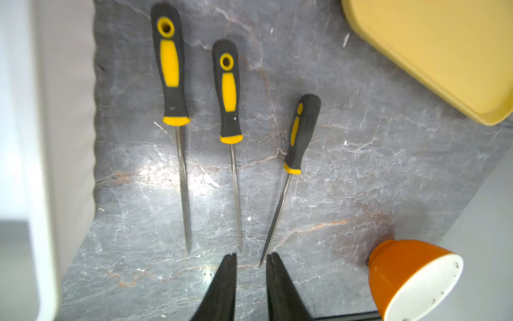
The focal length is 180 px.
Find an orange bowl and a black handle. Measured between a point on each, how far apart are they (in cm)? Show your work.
Orange bowl: pixel (415, 270), depth ≈ 19.8 cm
Black handle: pixel (225, 55), depth ≈ 10.8 cm
Difference across the image ≈ 26.3 cm
Depth difference = 19.8 - 10.8 = 9.0 cm
Distance = √(difference across the image² + depth difference²) = √(26.3² + 9.0²) = 27.8 cm
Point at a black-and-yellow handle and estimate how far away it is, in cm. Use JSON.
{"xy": [166, 26], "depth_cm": 9.9}
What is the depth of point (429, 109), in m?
0.192
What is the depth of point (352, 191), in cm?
20.4
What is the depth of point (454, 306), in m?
0.324
